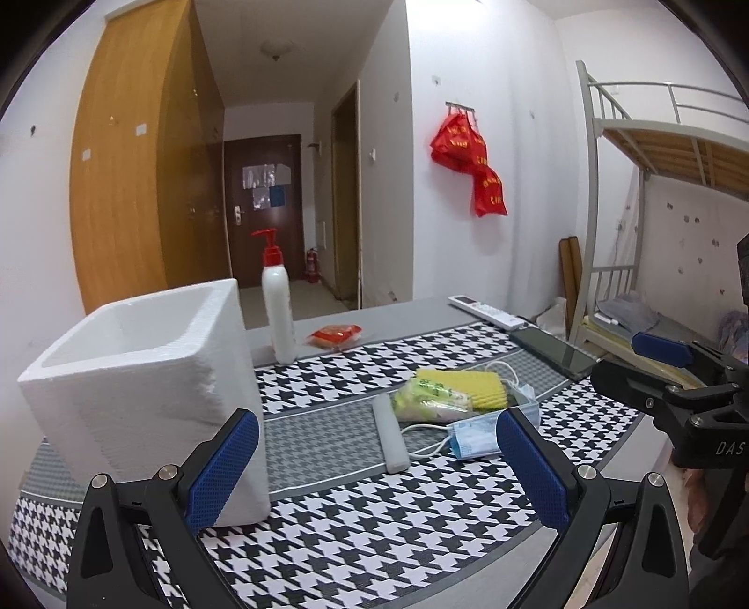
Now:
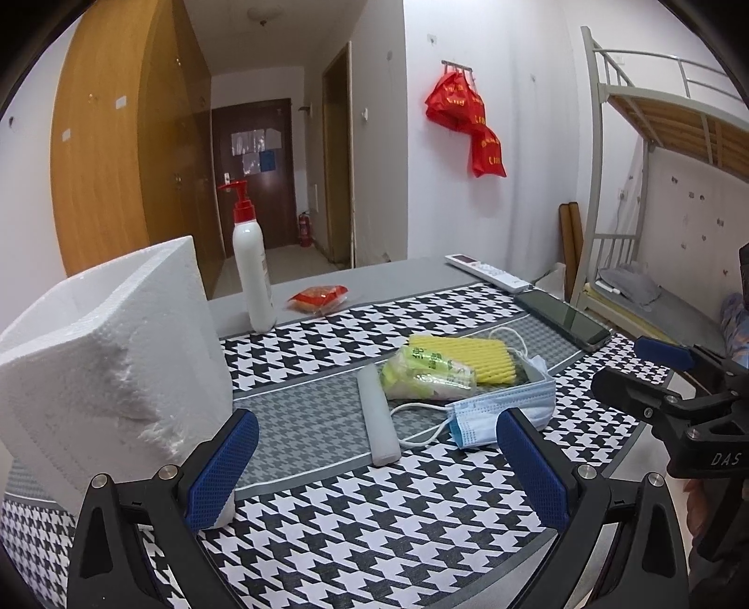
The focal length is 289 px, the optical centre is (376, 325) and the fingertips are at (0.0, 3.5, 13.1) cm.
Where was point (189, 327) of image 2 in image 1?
[237, 357]
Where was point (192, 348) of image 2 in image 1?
[241, 373]
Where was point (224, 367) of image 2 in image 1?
[257, 393]
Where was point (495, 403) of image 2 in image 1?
[488, 423]
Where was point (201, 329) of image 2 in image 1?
[245, 359]
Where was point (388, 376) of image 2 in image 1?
[399, 402]
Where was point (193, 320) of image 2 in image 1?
[239, 351]
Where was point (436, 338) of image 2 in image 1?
[439, 371]
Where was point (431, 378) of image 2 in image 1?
[435, 403]
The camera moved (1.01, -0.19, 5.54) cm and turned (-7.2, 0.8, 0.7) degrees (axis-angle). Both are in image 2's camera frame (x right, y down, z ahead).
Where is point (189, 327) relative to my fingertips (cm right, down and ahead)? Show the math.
In image 1: (237, 357)
Lens distortion: too large to triangulate
Depth by eye ~ 17.2 cm
Right of the camera ~ -13.1 cm
Down from the camera ~ 0.1 cm
Offset = (right, down, depth) - fingertips = (-13.1, 0.1, 17.2) - (0.0, 3.5, 13.1) = (-13.1, -3.4, 4.1) cm
Between the fingers? no
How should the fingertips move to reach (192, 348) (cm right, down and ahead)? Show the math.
In image 1: (241, 373)
Lens distortion: too large to triangulate
Depth by eye ~ 17.0 cm
Right of the camera ~ -12.8 cm
Down from the camera ~ 1.5 cm
Offset = (right, down, depth) - fingertips = (-12.8, 1.5, 17.0) - (0.0, 3.5, 13.1) = (-12.8, -2.0, 3.9) cm
Between the fingers? no
